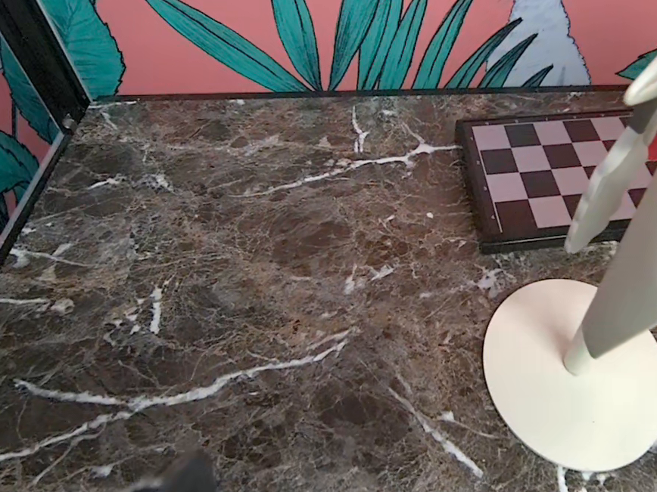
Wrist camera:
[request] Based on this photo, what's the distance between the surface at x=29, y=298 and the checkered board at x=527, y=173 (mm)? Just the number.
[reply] 419
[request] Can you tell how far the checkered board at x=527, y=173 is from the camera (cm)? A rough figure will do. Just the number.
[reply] 44
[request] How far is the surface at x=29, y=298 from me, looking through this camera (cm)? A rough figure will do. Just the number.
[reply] 47
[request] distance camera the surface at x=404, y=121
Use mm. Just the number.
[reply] 547
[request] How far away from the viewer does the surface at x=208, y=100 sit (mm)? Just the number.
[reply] 601
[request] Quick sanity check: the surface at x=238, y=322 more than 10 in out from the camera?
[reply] Yes.
